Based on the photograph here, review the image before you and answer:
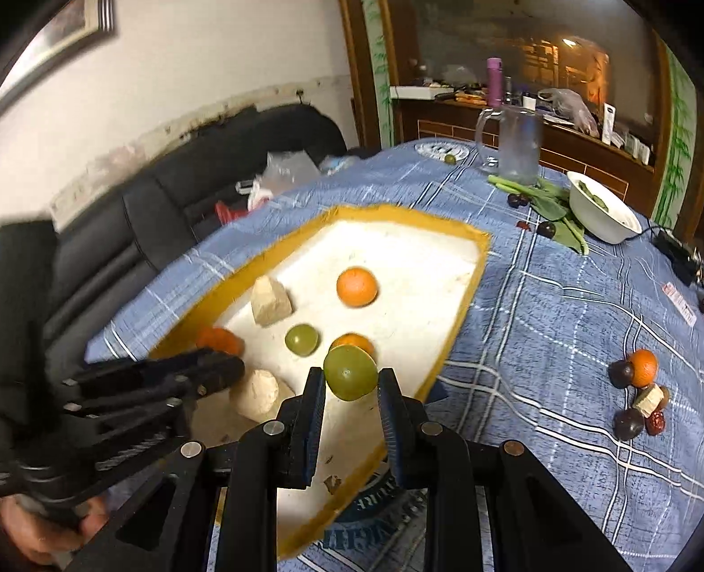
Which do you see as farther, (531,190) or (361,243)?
(531,190)

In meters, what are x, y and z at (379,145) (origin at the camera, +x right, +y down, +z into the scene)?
(0.172, -0.863, 1.516)

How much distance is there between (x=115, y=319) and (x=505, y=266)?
454 millimetres

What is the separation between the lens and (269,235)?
1.118ft

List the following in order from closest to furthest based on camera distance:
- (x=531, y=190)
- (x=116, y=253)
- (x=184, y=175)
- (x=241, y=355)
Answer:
(x=241, y=355) < (x=531, y=190) < (x=116, y=253) < (x=184, y=175)

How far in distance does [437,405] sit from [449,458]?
0.12 metres

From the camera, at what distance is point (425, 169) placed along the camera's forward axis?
0.47 meters

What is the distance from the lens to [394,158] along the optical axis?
516mm

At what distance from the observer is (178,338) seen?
198 millimetres

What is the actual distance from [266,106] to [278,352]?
138.8cm

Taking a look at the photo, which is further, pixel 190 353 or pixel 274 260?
pixel 274 260

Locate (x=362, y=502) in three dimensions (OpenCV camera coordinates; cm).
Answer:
(0.7, 12.5, 12.3)

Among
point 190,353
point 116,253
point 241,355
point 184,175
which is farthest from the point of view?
point 184,175

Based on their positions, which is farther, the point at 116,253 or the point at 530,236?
the point at 116,253

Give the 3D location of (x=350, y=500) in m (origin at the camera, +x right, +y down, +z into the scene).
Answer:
(0.000, 0.091, 0.091)

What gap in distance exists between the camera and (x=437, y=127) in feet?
3.46

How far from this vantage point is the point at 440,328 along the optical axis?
0.21 meters

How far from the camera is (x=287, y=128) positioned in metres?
1.06

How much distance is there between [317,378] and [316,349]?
0.10 m

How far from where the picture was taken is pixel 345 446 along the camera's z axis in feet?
0.49

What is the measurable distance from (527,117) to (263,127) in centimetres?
103.1

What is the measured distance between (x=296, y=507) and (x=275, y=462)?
0.10 m

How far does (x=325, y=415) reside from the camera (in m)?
0.17
